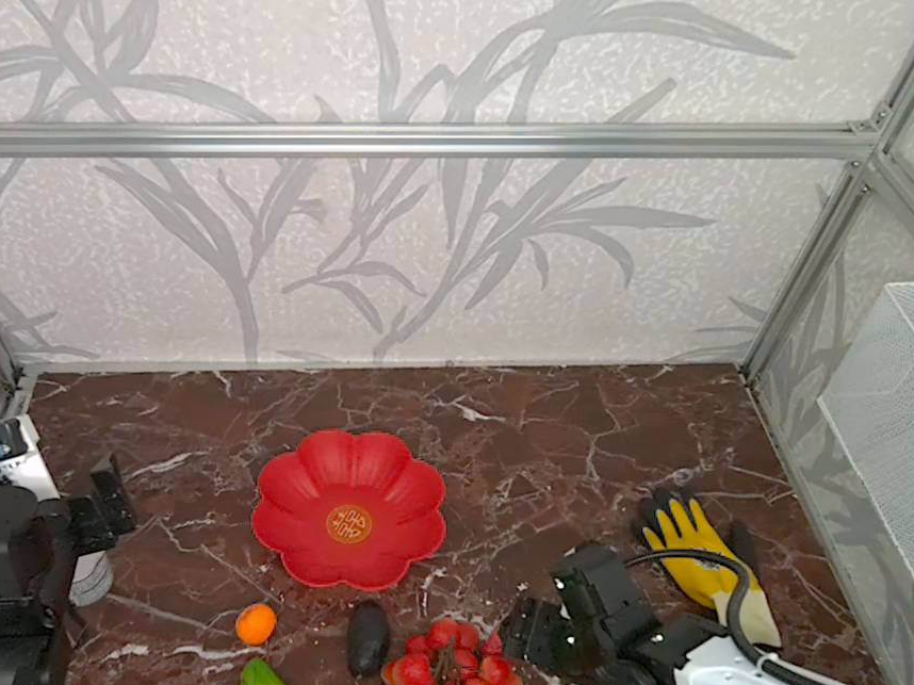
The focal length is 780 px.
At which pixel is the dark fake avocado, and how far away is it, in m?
(369, 624), 0.926 m
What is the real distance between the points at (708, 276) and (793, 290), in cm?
11.6
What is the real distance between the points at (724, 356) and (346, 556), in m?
0.725
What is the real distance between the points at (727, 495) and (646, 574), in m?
0.182
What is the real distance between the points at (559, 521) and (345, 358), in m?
0.433
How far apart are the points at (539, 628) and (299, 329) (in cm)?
61.9
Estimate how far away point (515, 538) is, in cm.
104.7
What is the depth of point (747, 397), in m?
1.218
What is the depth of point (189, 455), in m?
1.136
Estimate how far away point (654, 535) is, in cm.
102.4
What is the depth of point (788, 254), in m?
1.129
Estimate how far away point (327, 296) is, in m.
1.176
